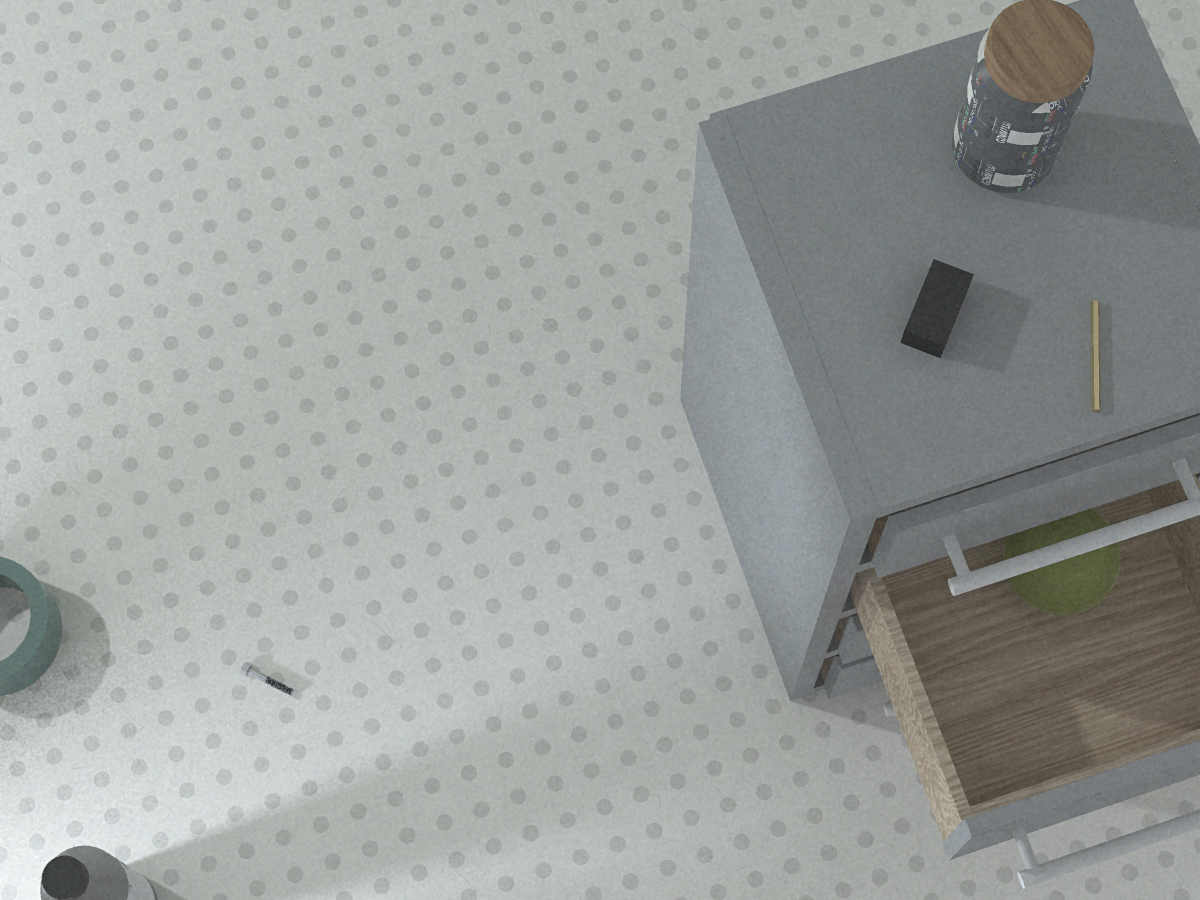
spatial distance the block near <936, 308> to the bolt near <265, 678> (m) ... 0.7
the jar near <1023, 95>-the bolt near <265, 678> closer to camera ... jar
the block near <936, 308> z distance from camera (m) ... 1.3
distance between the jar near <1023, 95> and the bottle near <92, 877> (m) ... 0.8
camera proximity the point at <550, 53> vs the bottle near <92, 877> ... bottle near <92, 877>
